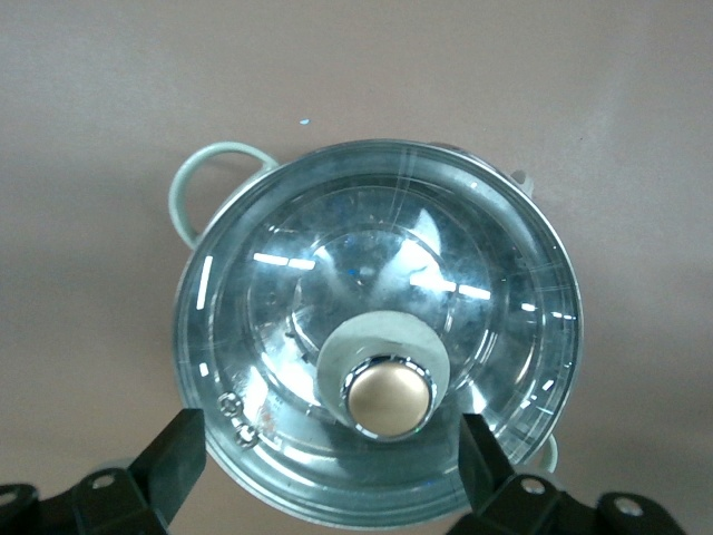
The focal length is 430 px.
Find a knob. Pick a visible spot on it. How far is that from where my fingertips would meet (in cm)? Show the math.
Where the fingertips would meet: pixel (332, 435), depth ≈ 16.4 cm
Knob: pixel (389, 397), depth ≈ 19.5 cm
Ahead = object depth - fingertip depth = 19.5 - 16.4 = 3.1 cm
Right of the fingertips ≈ 2.4 cm
Down from the fingertips ≈ -0.6 cm
Total distance = sqrt(ahead^2 + right^2 + down^2) = sqrt(3.1^2 + 2.4^2 + (-0.6)^2) = 4.0 cm
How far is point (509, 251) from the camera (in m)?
0.27
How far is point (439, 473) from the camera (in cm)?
27.8
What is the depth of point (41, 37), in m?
0.34
